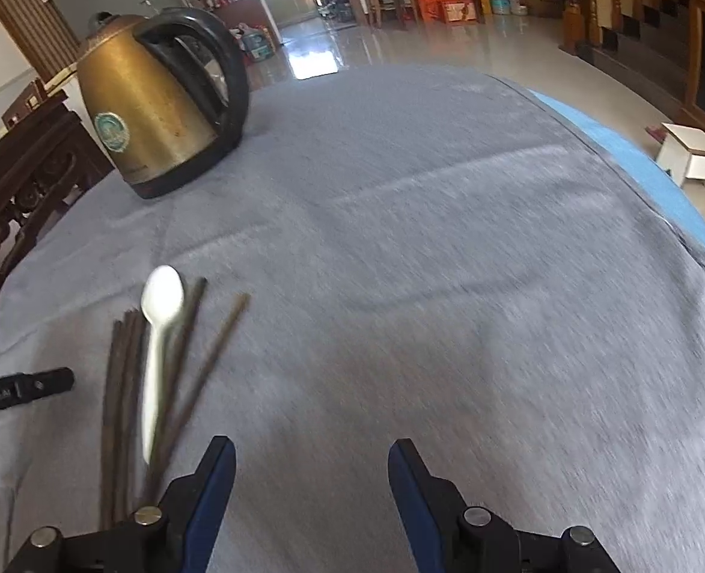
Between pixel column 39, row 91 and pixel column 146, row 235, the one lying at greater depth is pixel column 39, row 91.
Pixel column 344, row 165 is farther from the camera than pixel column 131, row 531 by 25.0 centimetres.
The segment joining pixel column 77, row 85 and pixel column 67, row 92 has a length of 5.2 centimetres.
